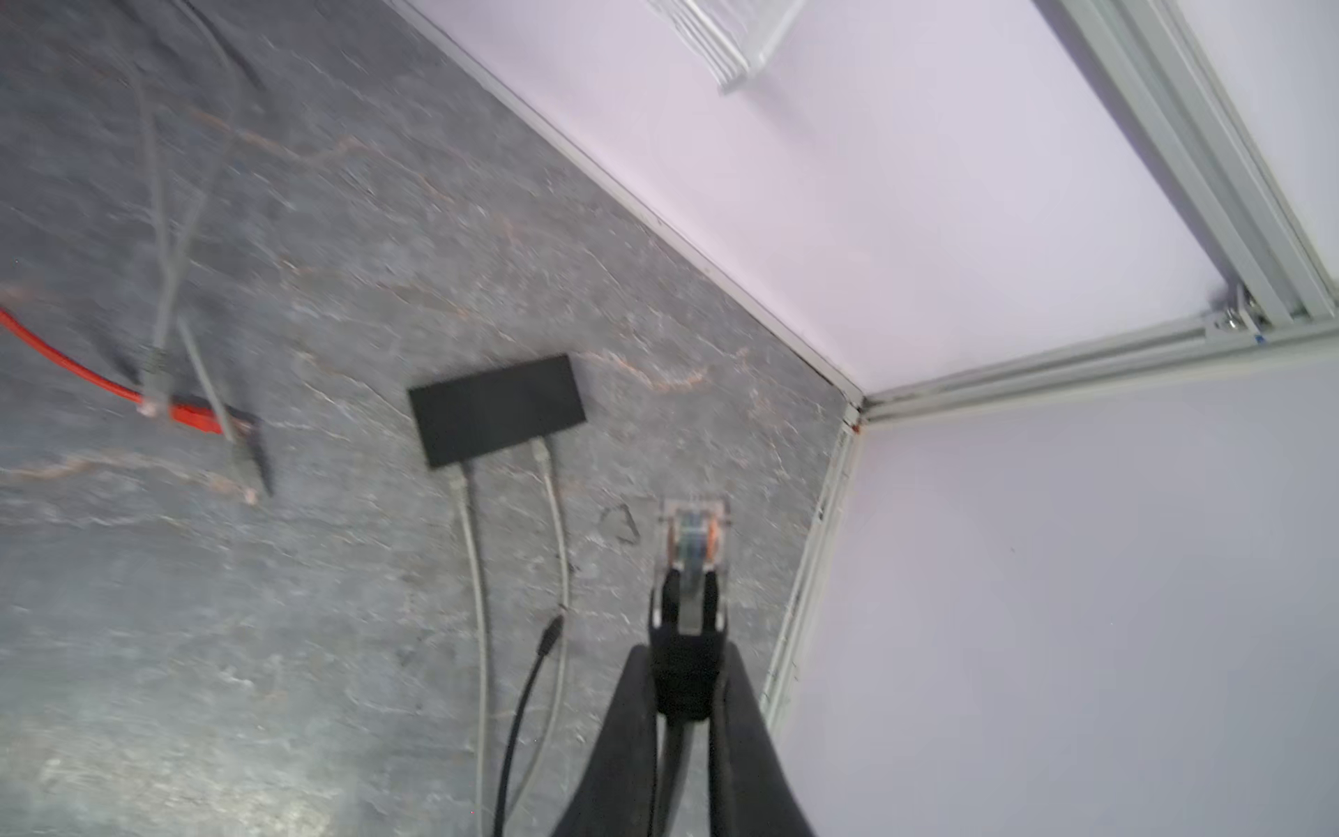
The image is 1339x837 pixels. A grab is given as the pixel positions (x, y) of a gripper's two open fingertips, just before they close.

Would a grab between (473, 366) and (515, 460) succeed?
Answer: Yes

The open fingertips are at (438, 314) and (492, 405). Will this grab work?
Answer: No

